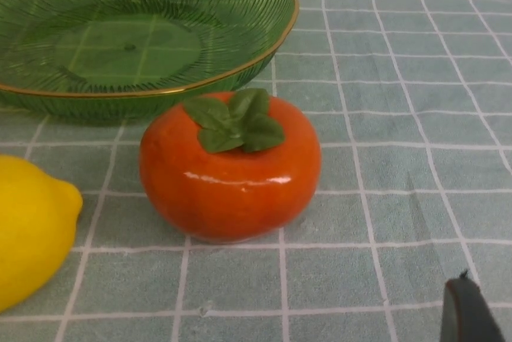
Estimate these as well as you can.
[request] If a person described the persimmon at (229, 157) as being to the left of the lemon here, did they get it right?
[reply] no
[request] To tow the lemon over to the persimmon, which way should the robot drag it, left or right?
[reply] right
